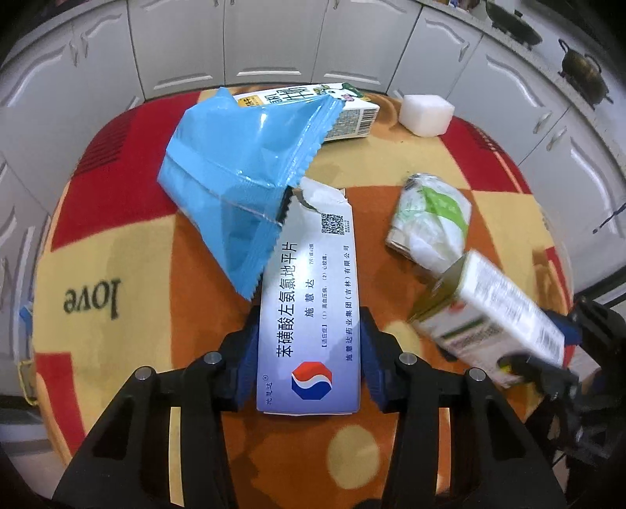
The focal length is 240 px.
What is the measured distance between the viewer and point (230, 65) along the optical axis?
34.49 inches

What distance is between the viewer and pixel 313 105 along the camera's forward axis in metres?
0.081

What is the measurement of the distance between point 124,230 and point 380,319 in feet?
0.584

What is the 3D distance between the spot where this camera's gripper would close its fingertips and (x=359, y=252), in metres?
0.051

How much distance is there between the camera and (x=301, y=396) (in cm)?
9.2

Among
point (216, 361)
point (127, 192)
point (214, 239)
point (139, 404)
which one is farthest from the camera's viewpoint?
point (127, 192)

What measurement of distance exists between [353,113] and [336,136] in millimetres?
24

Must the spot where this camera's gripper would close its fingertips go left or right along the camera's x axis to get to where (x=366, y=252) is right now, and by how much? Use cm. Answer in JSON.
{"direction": "right", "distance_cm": 3.5}

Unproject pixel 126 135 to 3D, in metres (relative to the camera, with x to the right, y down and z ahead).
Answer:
(-0.181, -0.120, 0.165)

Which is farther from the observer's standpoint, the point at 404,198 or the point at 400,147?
the point at 400,147

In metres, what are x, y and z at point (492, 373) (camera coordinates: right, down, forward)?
(0.121, 0.077, 0.111)

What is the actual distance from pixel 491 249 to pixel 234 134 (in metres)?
0.218

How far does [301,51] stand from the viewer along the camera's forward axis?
2.882 ft

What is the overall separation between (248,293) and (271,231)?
0.101 ft

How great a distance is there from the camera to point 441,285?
0.113 metres

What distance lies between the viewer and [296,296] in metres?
0.109

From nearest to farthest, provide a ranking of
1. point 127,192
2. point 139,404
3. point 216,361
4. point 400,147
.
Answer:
point 139,404 → point 216,361 → point 127,192 → point 400,147

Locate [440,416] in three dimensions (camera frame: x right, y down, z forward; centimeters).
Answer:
(8.1, 10.0, 10.9)

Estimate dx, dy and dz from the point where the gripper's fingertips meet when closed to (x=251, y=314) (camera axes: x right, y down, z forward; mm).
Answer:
(-27, -8, -23)

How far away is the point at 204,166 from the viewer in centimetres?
9.8

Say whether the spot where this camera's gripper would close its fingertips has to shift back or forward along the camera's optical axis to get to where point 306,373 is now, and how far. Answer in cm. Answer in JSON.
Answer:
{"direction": "back", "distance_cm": 3.4}

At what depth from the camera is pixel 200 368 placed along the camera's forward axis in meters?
0.070

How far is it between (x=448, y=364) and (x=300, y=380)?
10.0 cm

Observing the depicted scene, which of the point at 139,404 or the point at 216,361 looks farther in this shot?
the point at 216,361

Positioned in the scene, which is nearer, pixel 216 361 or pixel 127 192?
pixel 216 361

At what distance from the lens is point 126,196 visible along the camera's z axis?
14.0cm
